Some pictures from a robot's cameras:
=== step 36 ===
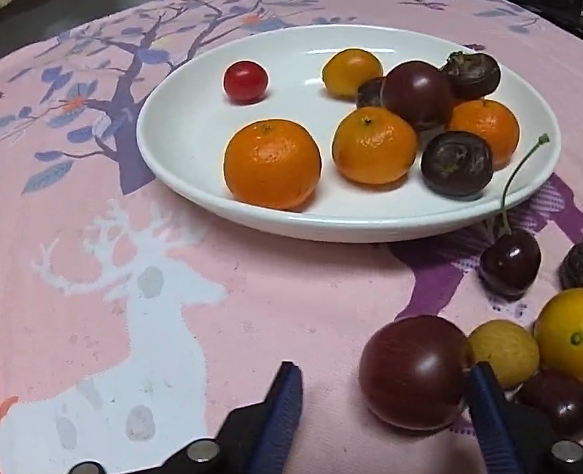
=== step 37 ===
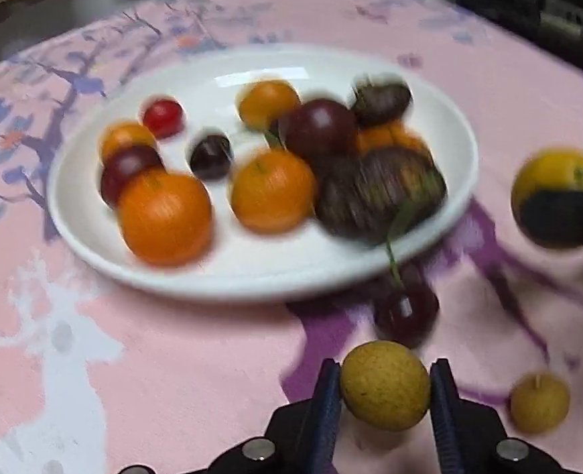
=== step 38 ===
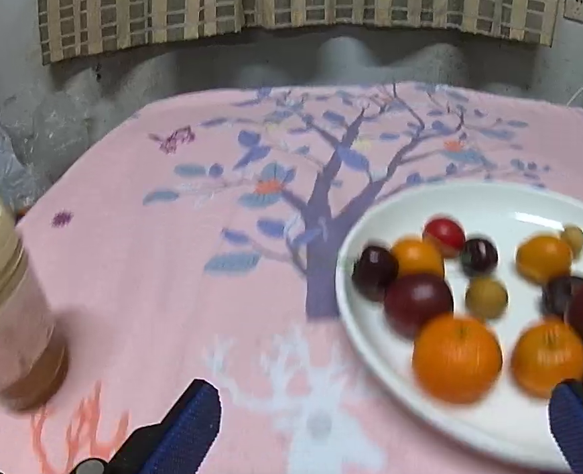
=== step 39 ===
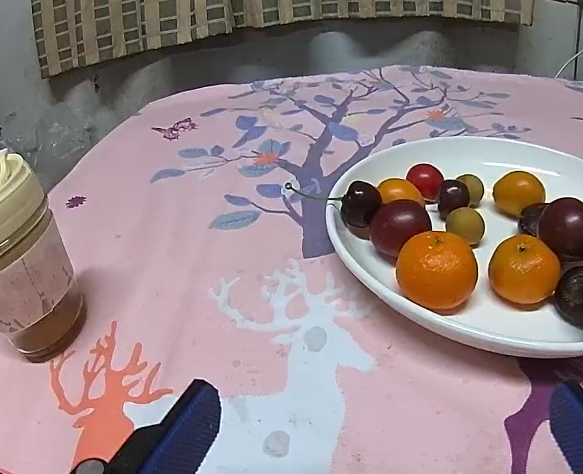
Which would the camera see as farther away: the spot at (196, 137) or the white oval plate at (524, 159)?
the spot at (196, 137)
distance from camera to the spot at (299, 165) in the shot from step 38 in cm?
about 42.9cm
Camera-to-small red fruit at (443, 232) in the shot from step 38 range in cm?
about 27.5cm
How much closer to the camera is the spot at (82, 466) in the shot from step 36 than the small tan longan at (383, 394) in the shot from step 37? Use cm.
2.9cm
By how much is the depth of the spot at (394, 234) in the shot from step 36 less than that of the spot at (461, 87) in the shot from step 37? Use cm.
18.6cm
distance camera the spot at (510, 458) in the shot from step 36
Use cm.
about 6.8cm
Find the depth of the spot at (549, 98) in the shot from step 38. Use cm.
about 100.6cm
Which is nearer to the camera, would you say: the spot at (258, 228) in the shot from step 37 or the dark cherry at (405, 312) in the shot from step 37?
the dark cherry at (405, 312) in the shot from step 37
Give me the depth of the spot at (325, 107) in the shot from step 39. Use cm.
about 54.8cm
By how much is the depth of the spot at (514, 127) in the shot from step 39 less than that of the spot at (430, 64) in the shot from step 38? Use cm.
56.1cm
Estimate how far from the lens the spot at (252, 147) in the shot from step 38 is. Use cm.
about 47.2cm
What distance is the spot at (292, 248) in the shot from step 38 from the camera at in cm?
about 31.8cm
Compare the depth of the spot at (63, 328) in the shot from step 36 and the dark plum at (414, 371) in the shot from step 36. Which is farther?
the spot at (63, 328) in the shot from step 36
